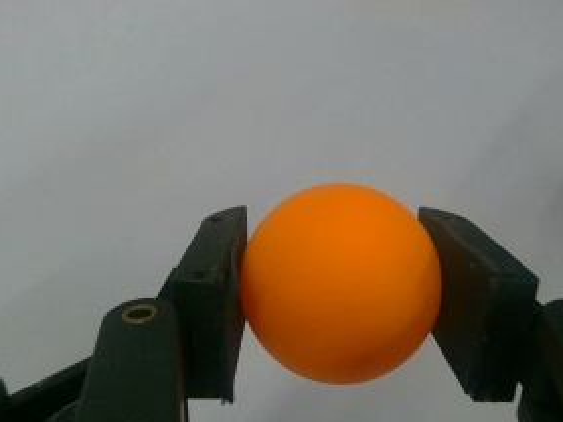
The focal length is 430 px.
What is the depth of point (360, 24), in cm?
29.9
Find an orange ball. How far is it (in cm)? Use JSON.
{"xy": [338, 279], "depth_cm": 7.6}
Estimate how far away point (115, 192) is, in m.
0.21
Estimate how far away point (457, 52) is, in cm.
30.1
